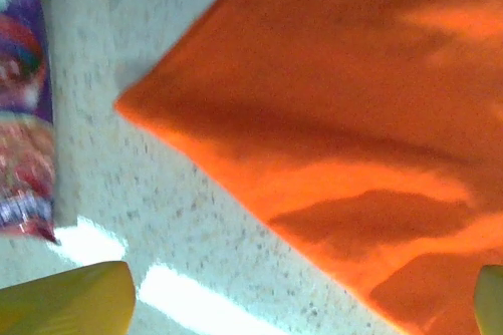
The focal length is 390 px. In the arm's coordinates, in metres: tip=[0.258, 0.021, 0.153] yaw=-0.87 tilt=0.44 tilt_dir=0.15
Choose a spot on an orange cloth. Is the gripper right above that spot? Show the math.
Orange cloth: at (399, 86)
Spot straight below the gripper: (247, 177)
Error right in the image: about 0.097 m
Error up in the image: about 0.053 m
Image right, in the arm's axes = (cos(yaw), sin(yaw)) = (cos(-0.87), sin(-0.87)) = (0.645, -0.764)
Image up, in the arm's axes = (-sin(yaw), cos(yaw)) = (0.764, 0.645)
Move = error right * image right + error up * image up = 0.097 * (0.645, -0.764) + 0.053 * (0.764, 0.645) = (0.103, -0.040) m
Target = tip + move = (0.258, 0.021) + (0.103, -0.040) = (0.361, -0.019) m
Length of the move = sqrt(0.103^2 + (-0.040)^2) = 0.110 m
Lined up (within 0.02 m)? 0.110 >= 0.02, so no
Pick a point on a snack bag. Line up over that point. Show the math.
Snack bag: at (14, 136)
Spot straight below the gripper: (247, 177)
Error right in the image: about -0.109 m
Error up in the image: about 0.027 m
Image right, in the arm's axes = (cos(yaw), sin(yaw)) = (cos(-0.87), sin(-0.87)) = (0.645, -0.764)
Image up, in the arm's axes = (-sin(yaw), cos(yaw)) = (0.764, 0.645)
Move = error right * image right + error up * image up = -0.109 * (0.645, -0.764) + 0.027 * (0.764, 0.645) = (-0.050, 0.101) m
Target = tip + move = (0.258, 0.021) + (-0.050, 0.101) = (0.208, 0.122) m
Length of the move = sqrt((-0.050)^2 + 0.101^2) = 0.113 m
Lined up before moving (within 0.02 m)? 0.113 >= 0.02, so no
